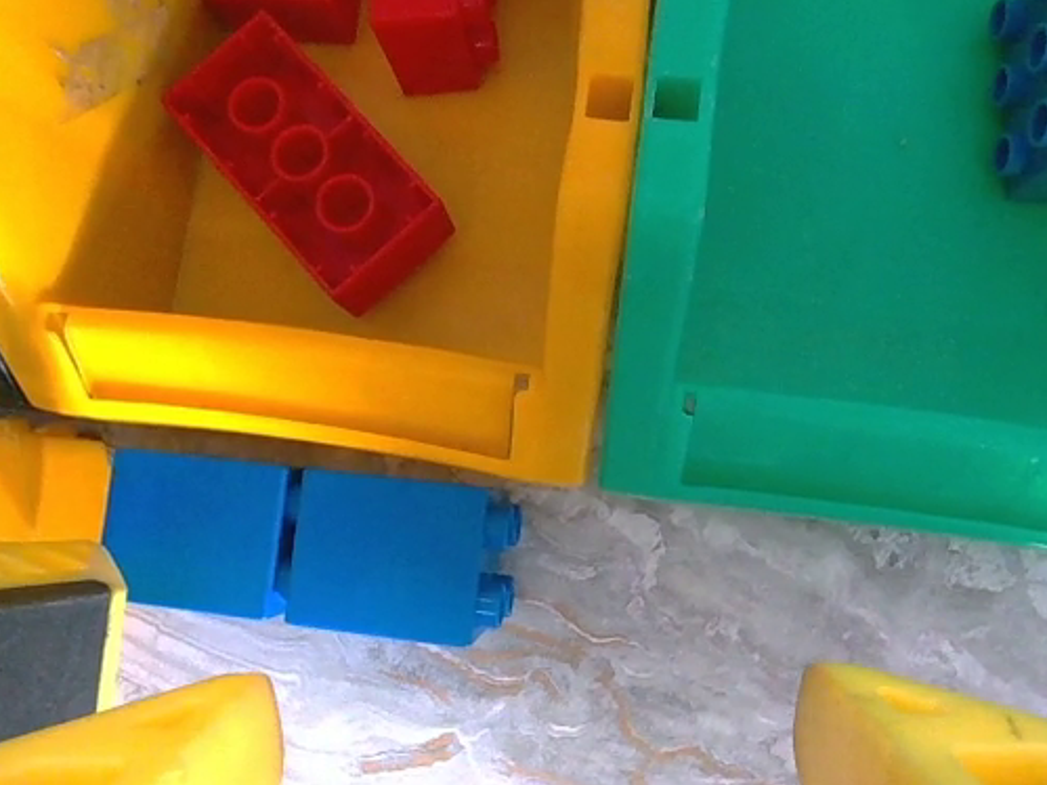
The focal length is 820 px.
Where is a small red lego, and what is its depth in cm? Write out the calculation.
Location: (278, 126)
Endpoints: (214, 53), (407, 274)
Size in the image = sqrt((407 - 214)^2 + (274 - 53)^2) = 293 px
True size ≈ 6.7 cm
Depth = focal length * true size / size in the image = 820 * 6.7 / 293 = 18.8 cm
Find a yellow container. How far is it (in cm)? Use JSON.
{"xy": [15, 124], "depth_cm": 14.6}
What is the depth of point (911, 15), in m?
0.193
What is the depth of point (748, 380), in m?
0.186
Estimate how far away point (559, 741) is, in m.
0.186
